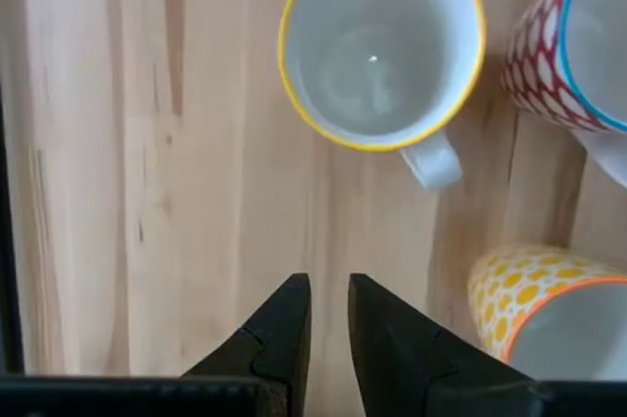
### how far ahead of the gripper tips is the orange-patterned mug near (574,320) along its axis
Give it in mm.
approximately 140 mm

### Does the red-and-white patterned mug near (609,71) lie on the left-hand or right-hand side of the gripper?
right

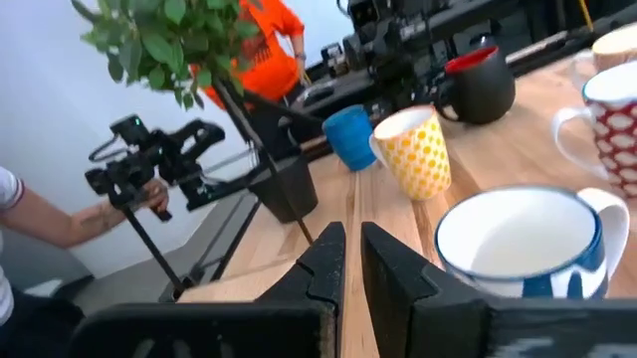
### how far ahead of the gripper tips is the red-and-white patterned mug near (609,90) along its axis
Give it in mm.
approximately 178 mm

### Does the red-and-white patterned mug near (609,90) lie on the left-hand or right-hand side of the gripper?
right

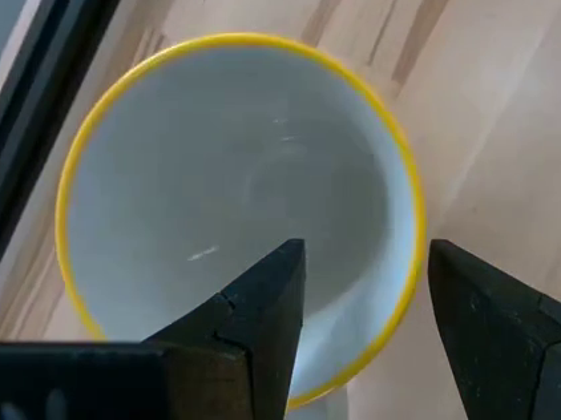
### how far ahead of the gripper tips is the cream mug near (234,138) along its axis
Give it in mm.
approximately 31 mm

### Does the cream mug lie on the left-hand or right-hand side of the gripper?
left

